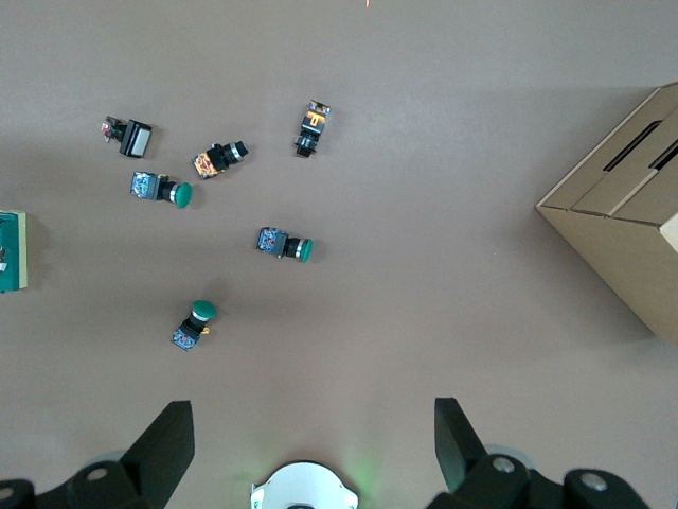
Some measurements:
Q: Is the spot at pixel column 333, row 460 nearer to the camera than the spot at pixel column 158, row 123, or the other way round?
A: spot at pixel column 158, row 123
Q: What's the z-distance of the spot at pixel column 196, row 352 from the camera? Give it in centimeters. A rough figure will do. Leave out the unit.
A: 67
Q: Distance of the spot at pixel column 266, row 422 from the lens? Give it in centimeters. A rough figure will do. Leave out the unit.
A: 70
Q: If I drew a straight line from the spot at pixel column 158, row 123 to the spot at pixel column 266, row 422, how long would it be? Give it in centimeters. A rough figure will do. Leave out the unit.
A: 51
Q: what is distance of the spot at pixel column 246, row 312 to the camera
Give it in centimeters. A rough figure will do. Leave out the unit.
A: 66
Q: What's the distance between the spot at pixel column 333, row 460 and the spot at pixel column 246, row 312? Give it in centimeters. A rough figure will do. Leave out the unit.
A: 31
